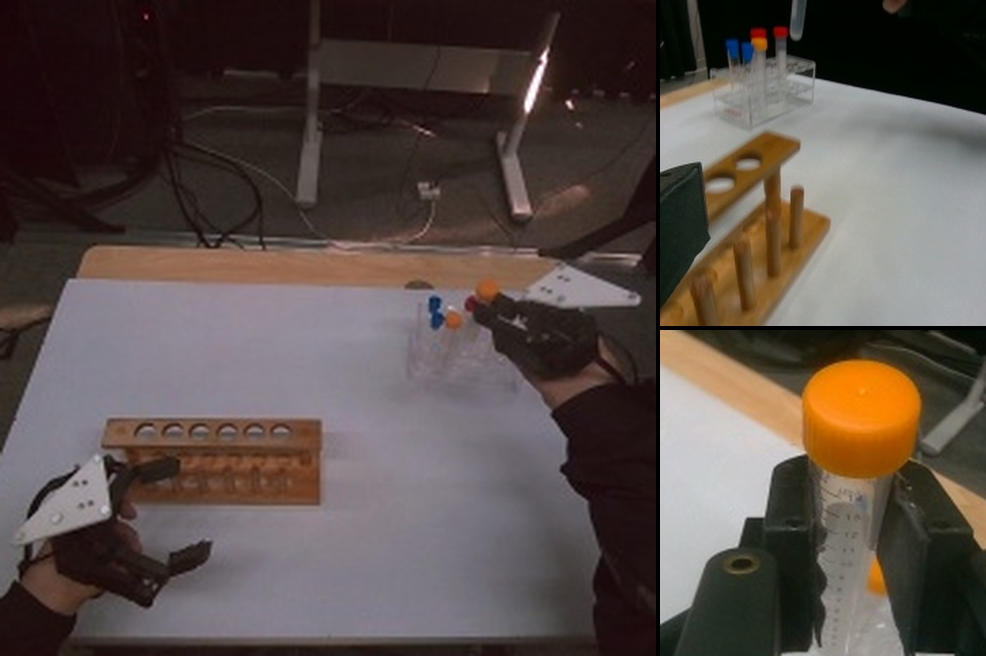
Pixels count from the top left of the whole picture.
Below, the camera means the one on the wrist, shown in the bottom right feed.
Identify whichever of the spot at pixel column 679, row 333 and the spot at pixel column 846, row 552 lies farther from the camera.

spot at pixel column 679, row 333

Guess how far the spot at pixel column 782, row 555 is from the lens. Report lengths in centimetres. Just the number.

8

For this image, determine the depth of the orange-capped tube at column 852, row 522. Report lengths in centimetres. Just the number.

9

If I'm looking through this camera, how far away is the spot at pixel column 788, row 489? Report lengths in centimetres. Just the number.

9

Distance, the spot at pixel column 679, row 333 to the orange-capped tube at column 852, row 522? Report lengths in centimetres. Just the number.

59

